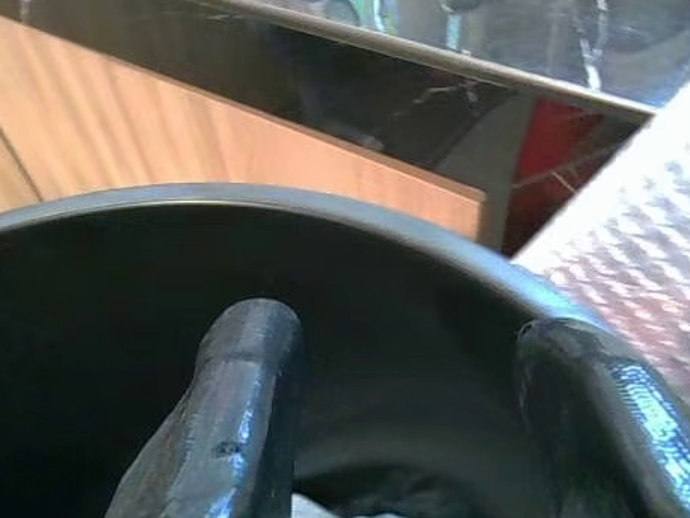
Estimate depth: the point at (449,206).
A. 47.3 cm
B. 29.6 cm
C. 18.6 cm
Answer: A
Which of these two is further from the camera: the point at (65,132), the point at (492,52)?
A. the point at (65,132)
B. the point at (492,52)
Answer: A
depth of the point at (97,127) relative to the point at (505,305), how much more
A. 67.7 cm
B. 37.2 cm
C. 20.4 cm
Answer: A
How far away from the viewer does the point at (17,132) sit?
A. 62.1 cm
B. 94.8 cm
Answer: B
depth from camera for the point at (166,154)
A. 39.9 cm
B. 74.4 cm
Answer: B
What's the spatial distance between the point at (492,52) and the point at (97,127)?
A. 86.4 cm
B. 42.7 cm
C. 60.7 cm
D. 123.1 cm
Answer: C
